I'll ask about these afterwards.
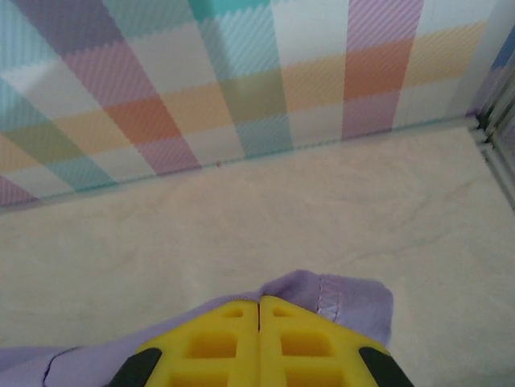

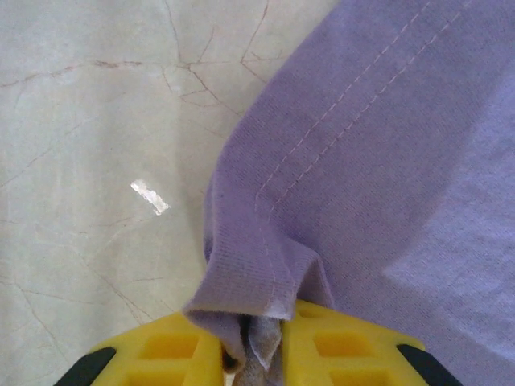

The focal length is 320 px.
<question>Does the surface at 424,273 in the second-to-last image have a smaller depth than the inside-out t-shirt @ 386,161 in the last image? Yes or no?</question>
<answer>No</answer>
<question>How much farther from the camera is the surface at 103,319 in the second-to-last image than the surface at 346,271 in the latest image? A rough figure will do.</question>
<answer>39 cm</answer>
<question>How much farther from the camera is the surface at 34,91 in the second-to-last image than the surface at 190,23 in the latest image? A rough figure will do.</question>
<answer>35 cm</answer>
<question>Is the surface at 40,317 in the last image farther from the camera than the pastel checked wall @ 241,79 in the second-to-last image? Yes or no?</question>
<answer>No</answer>
